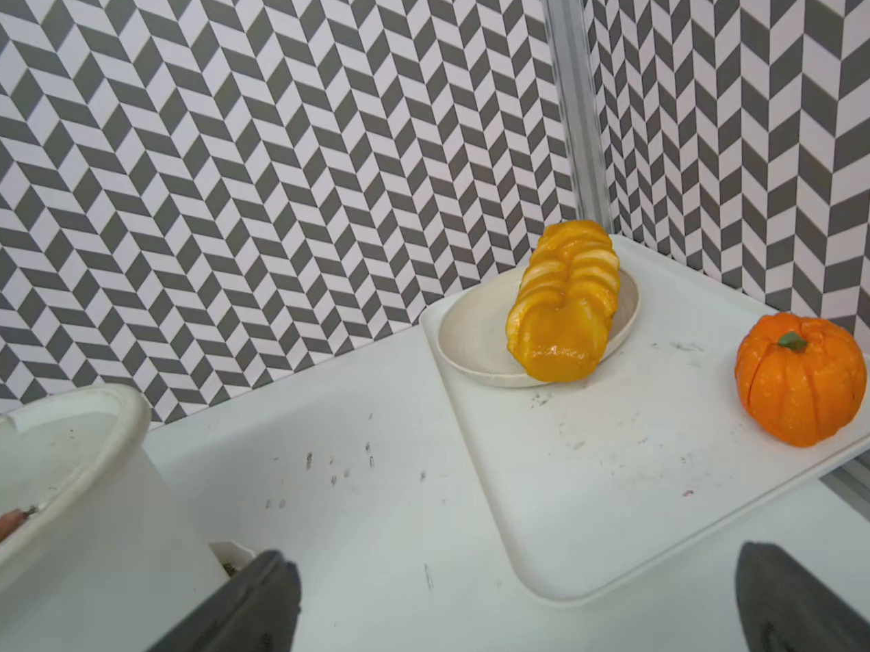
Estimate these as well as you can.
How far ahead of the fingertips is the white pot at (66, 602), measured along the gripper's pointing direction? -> around 4.3 cm
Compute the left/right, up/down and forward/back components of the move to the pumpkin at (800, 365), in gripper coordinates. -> right 18.4 cm, down 6.6 cm, forward 16.6 cm
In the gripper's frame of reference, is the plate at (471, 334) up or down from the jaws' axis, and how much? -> down 16.6 cm
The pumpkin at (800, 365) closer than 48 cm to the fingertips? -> yes
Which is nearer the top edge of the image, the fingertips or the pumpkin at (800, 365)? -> the pumpkin at (800, 365)
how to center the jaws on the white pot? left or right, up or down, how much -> left 15.9 cm, down 8.5 cm
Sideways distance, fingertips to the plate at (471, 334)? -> left 1.6 cm
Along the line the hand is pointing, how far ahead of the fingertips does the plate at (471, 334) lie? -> around 36.3 cm
